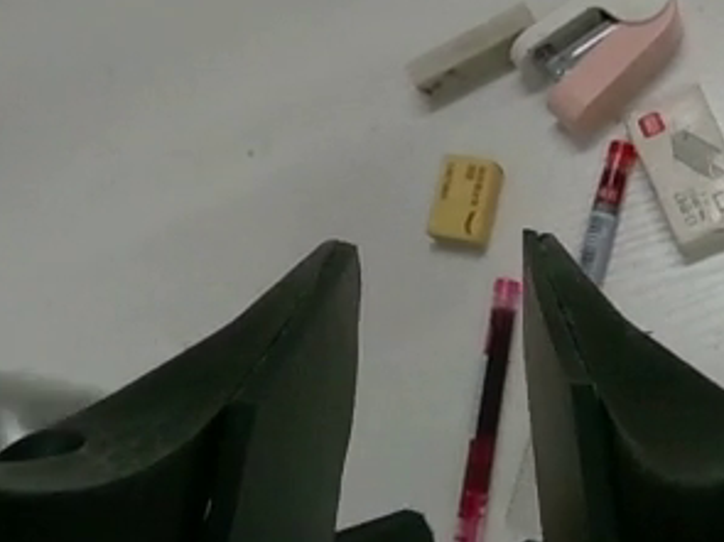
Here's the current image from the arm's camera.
Does the yellow eraser at x=472, y=180 appear somewhere other than right of the photo's centre?
=> No.
If someone assumed the pink stapler at x=597, y=50 was exactly as large as the yellow eraser at x=472, y=180, would they underestimate or overestimate the size of the pink stapler at x=597, y=50?
=> Underestimate.
Which way, left or right, should the view swing so the shot moves off the long red pen at x=487, y=457 and onto the pink stapler at x=597, y=50?
=> Right.
Which side edge of the image, right or left, would the yellow eraser at x=472, y=180 reach first if pushed sideways along the shortest route out?
=> Right.
Is it wrong to say that the long red pen at x=487, y=457 sits right of the pink stapler at x=597, y=50 from the camera's point of view?
=> Yes.
In a smallest-to-largest lineup, would putting the yellow eraser at x=472, y=180 before the pink stapler at x=597, y=50 be a mistake?
=> No.
